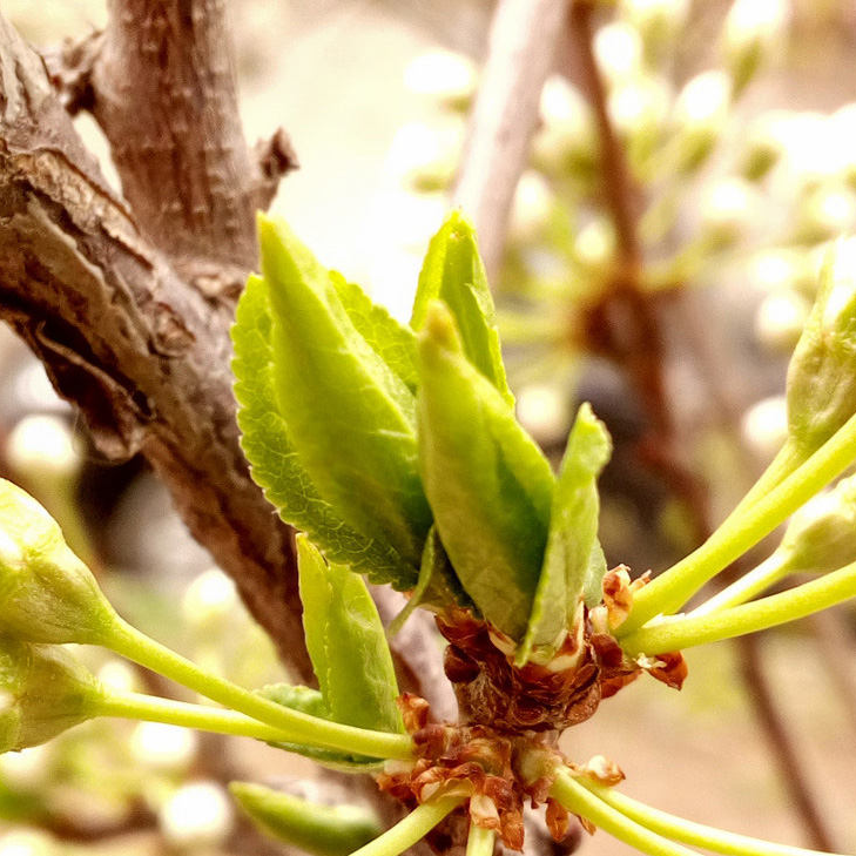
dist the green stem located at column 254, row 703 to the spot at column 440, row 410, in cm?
1.4 cm
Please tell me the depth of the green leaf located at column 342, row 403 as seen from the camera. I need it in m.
0.043 m
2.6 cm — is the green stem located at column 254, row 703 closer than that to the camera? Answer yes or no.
no
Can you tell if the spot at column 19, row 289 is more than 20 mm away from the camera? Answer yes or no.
yes
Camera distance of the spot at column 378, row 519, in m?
0.046 m
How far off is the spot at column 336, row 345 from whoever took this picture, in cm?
4.2 cm
